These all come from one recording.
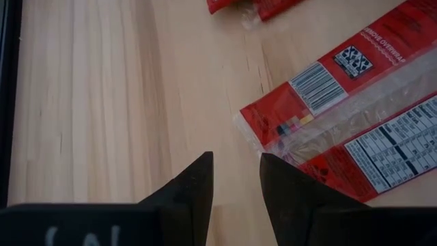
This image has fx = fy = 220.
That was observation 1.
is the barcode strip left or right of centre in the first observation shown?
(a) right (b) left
a
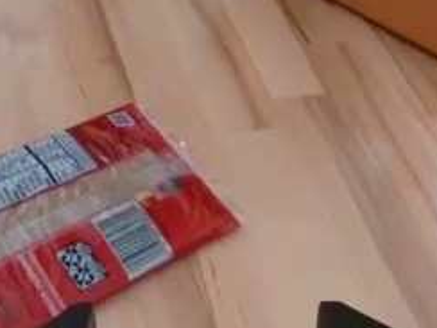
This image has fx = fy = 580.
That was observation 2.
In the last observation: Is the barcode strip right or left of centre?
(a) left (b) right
a
